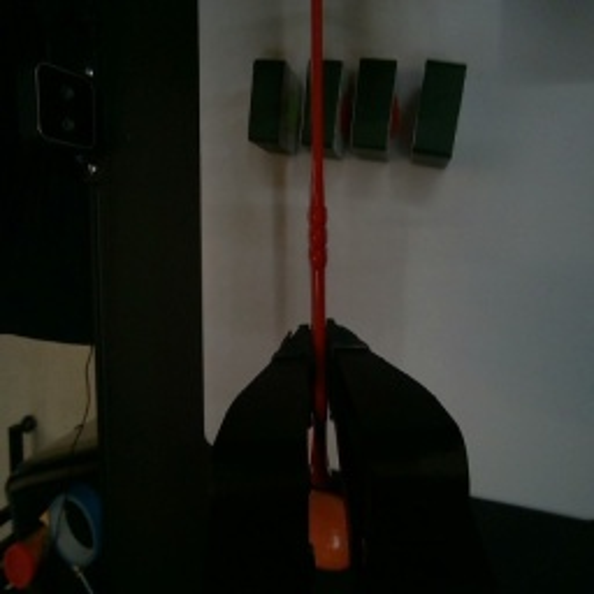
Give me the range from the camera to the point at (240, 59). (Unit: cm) The point at (240, 59) appears at a camera distance of 24.9 centimetres.
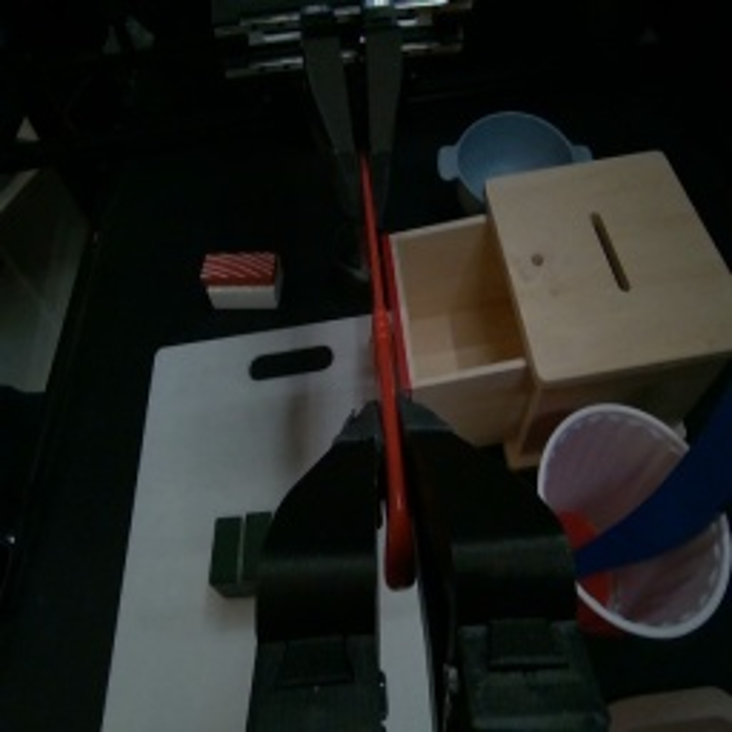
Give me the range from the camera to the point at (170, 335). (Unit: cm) The point at (170, 335) appears at a camera distance of 44.2 centimetres.
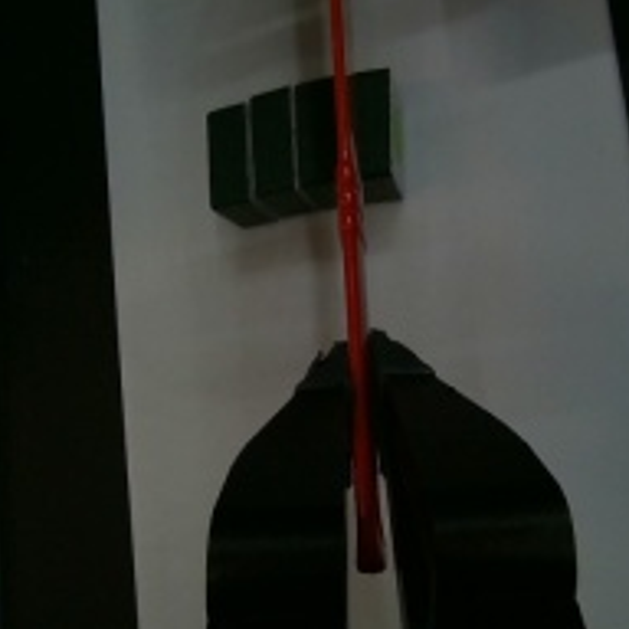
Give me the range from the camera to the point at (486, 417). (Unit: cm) The point at (486, 417) appears at a camera distance of 9.4 centimetres.
